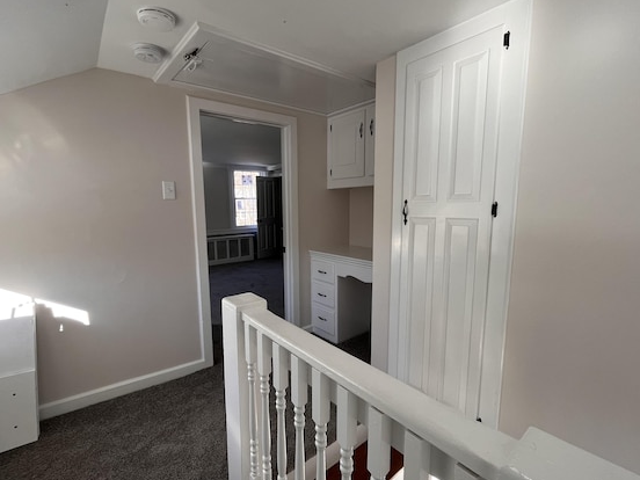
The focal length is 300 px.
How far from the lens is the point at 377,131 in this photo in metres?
1.98

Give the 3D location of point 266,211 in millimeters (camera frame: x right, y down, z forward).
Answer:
(-1236, -637, 6825)

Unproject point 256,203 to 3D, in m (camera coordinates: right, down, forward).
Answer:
(-1.44, -0.82, 6.79)

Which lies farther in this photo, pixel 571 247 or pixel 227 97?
pixel 227 97

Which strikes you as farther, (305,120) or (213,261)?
(213,261)

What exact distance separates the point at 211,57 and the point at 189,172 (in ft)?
2.60

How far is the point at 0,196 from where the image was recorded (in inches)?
63.1

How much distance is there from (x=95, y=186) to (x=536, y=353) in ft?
8.46

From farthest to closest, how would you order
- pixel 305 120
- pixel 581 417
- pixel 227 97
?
pixel 305 120, pixel 227 97, pixel 581 417

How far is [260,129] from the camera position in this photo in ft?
12.4

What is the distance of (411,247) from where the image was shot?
1836mm

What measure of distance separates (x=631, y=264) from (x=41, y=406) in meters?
3.02

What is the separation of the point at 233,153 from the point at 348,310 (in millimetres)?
3810

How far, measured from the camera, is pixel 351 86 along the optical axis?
89.5 inches

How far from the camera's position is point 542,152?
1.36 m

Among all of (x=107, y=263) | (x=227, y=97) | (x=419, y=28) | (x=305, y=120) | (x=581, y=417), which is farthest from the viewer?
(x=305, y=120)

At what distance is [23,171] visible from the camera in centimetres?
165

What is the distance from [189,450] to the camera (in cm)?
157

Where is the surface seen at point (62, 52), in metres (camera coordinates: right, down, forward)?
(-1.32, -0.95, 1.51)

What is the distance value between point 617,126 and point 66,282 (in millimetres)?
2809

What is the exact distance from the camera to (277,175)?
7.20 metres

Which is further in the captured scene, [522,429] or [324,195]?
[324,195]

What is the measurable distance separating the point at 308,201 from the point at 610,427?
2393 millimetres
